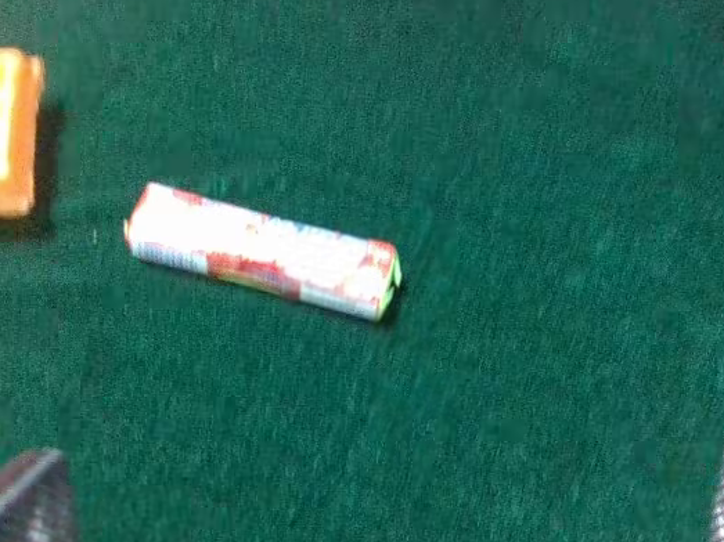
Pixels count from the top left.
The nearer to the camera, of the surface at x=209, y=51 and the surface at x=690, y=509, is the surface at x=690, y=509.
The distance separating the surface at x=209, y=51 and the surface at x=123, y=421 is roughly 22 cm.
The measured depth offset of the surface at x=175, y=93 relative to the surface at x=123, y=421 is 9 cm.
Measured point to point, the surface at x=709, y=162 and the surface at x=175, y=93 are 29 cm apart.
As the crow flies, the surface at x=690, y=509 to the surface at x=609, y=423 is 5 cm.
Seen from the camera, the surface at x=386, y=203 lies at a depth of 44 cm.
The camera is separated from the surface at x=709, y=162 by 46 cm.
